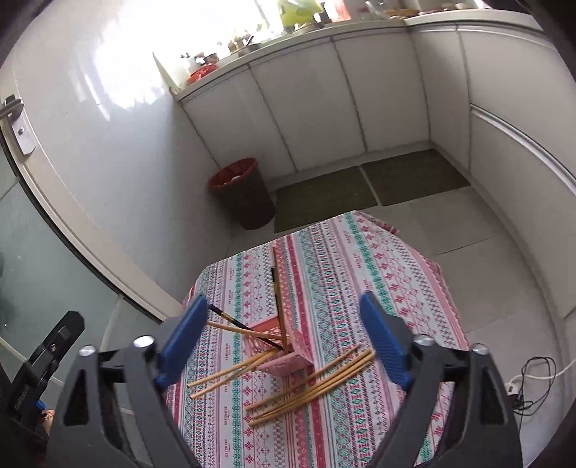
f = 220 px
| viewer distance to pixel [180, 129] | 0.86 meters. |
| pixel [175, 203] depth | 0.78 meters. |
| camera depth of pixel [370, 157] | 1.07 meters. |
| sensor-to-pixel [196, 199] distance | 0.91 meters. |
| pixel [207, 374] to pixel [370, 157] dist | 1.18 meters. |
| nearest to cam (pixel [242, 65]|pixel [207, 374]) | Pixel [207, 374]. |
